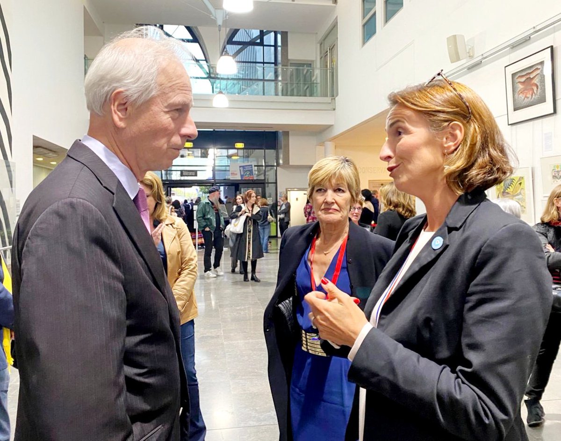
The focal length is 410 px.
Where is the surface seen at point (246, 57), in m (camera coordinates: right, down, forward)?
(-1.49, -7.08, 17.61)

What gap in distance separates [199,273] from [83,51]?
6.70 m

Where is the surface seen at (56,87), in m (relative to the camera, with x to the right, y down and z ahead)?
(-4.64, -2.75, 8.40)

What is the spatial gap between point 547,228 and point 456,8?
17.3ft

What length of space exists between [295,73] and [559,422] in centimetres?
1251

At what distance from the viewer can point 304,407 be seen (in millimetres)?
1842

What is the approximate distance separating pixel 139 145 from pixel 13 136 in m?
6.68

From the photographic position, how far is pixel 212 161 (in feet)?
56.3

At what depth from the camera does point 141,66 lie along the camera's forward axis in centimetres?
97

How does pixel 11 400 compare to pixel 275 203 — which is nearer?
pixel 11 400

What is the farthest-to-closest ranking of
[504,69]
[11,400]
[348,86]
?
[348,86] > [504,69] > [11,400]

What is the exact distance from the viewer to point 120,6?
12.5 meters

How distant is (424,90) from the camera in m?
1.13

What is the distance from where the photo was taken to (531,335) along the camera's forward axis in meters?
0.85

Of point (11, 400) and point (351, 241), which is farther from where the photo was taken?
point (11, 400)

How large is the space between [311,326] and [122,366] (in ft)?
3.78

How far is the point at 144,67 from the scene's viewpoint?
972 millimetres

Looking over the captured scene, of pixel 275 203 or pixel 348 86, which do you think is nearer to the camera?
pixel 348 86

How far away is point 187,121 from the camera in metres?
1.11

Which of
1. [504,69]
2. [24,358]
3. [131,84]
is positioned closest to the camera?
[24,358]

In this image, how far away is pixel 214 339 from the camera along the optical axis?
466 centimetres

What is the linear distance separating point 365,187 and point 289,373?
13.8m

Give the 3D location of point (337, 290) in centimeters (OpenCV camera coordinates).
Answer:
(15, 19, 108)
